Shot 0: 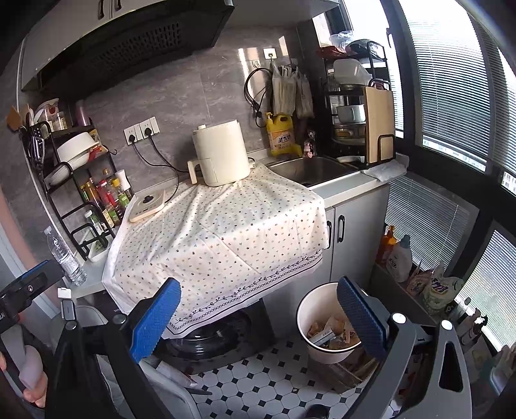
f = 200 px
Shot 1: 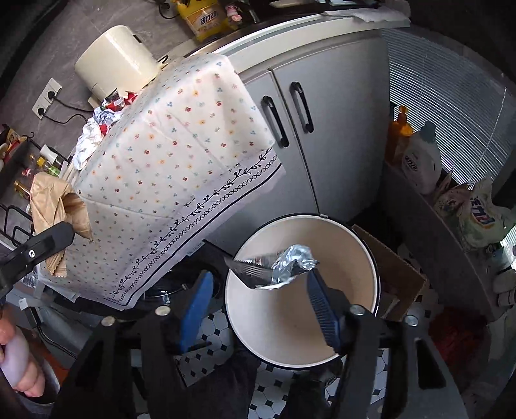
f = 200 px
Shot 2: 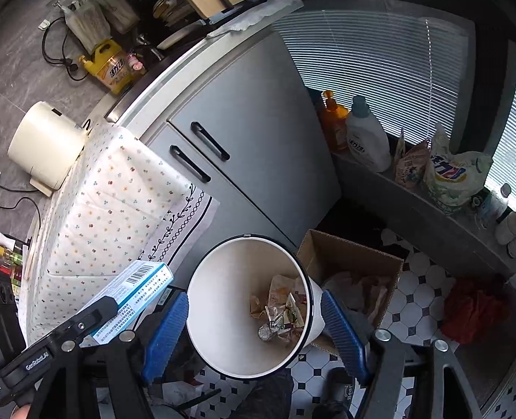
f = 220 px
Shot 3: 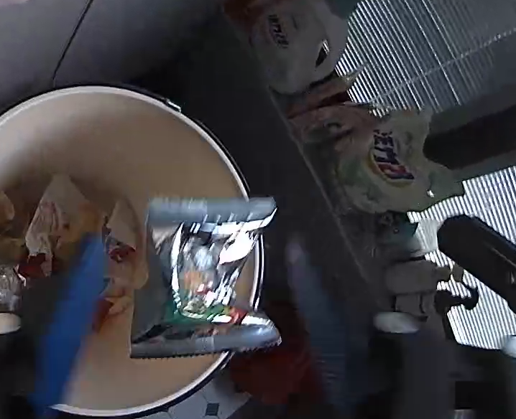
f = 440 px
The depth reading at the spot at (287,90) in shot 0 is 33in.
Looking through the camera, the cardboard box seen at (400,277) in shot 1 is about 18in away.
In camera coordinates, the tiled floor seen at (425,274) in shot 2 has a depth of 29in.
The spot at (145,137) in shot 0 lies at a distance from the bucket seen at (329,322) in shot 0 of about 45in.
